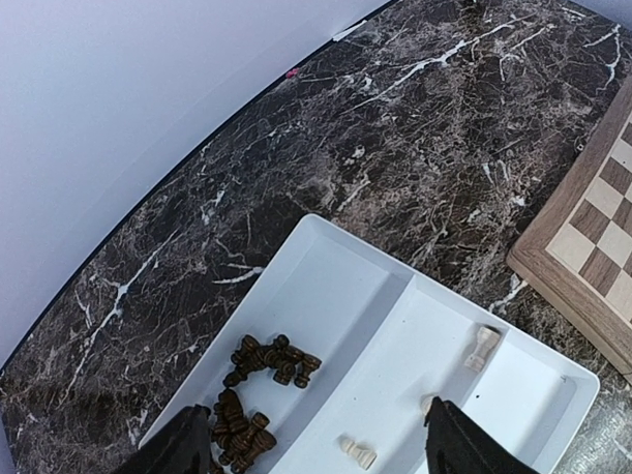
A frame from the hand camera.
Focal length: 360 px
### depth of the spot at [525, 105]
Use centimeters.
approx. 31.7cm

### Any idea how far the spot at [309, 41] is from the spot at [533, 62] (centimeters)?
approx. 30.5cm

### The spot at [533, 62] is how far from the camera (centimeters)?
approx. 33.7cm

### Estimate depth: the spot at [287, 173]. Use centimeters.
approx. 36.8cm

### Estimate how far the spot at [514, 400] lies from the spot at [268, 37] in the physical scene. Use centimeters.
approx. 48.1cm

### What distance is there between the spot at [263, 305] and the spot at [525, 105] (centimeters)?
approx. 33.7cm

